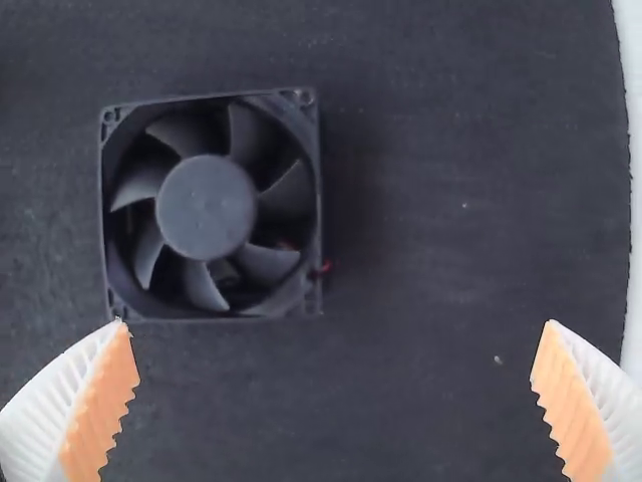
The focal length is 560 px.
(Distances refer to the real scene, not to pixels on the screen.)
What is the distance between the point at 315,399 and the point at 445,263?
0.090 metres

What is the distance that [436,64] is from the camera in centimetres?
24.1

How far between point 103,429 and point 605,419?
10.5 cm

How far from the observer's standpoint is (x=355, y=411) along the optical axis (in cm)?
26.3

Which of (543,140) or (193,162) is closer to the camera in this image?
(193,162)

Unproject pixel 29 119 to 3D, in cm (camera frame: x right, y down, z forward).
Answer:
(-15.5, -6.9, 23.8)

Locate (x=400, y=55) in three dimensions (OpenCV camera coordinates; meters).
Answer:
(0.033, -0.091, 0.240)

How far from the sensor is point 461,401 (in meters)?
0.264

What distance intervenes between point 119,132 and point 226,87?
56 mm

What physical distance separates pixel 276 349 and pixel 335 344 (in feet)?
0.092

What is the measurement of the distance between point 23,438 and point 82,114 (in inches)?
7.67

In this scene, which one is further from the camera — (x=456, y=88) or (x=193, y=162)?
(x=456, y=88)

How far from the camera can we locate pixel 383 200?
9.82 inches

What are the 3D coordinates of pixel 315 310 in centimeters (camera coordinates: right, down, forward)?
(-0.5, 2.3, 22.1)

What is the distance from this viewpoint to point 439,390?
26.3 cm

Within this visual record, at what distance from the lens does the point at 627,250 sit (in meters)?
0.256

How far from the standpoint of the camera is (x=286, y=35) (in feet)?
0.780

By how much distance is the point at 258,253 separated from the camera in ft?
0.725

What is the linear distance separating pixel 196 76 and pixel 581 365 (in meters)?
0.206

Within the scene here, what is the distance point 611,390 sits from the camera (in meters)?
0.100
